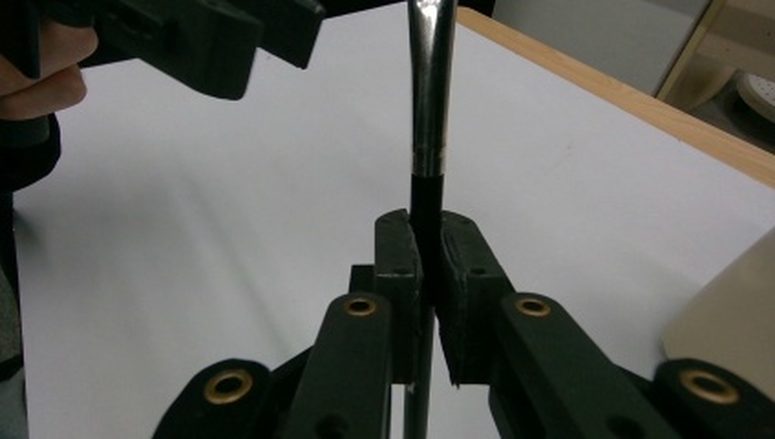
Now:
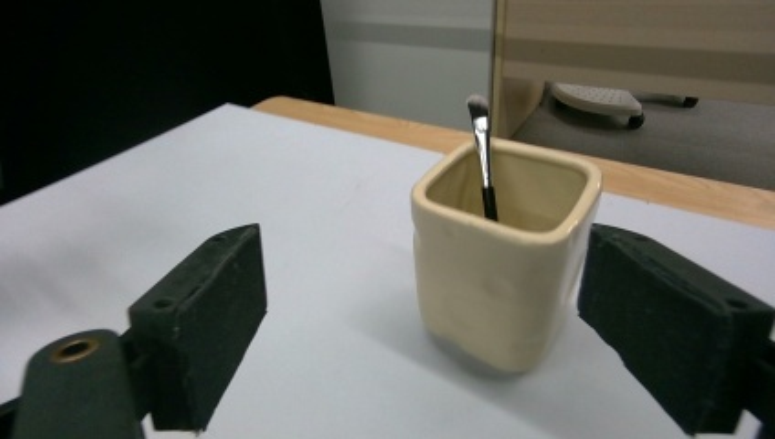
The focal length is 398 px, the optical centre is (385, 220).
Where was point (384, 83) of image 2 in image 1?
[546, 19]
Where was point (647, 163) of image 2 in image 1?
out of view
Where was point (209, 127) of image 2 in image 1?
[394, 20]
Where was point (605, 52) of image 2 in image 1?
out of view
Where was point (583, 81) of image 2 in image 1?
out of view
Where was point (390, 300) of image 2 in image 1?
[609, 303]
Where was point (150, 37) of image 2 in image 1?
out of view
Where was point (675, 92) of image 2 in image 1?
out of view
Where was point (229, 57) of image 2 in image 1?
out of view
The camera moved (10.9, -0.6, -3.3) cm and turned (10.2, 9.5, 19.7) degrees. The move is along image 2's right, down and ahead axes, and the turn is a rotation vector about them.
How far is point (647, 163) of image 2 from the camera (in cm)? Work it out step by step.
Match in image 1: out of view, so can't triangulate
Estimated depth ≈ 144.9 cm
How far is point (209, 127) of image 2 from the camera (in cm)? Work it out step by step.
Match in image 1: (394, 20)
Lens distortion: small
Without the rotation = (394, 20) rotated by (-10.2, -9.5, -19.7) degrees = (277, 117)
Shift in x = 277 - 209 = 68 px
Pixels from centre = 277 - 385 = -108 px
Depth = (focal length × move right - pixels from centre × move ahead) / shift = (398 × 10.9 - (-108) × (-3.3)) / 68 = (4338.2 - 356.4) / 68 = 3981.8 / 68 = 58.6 cm
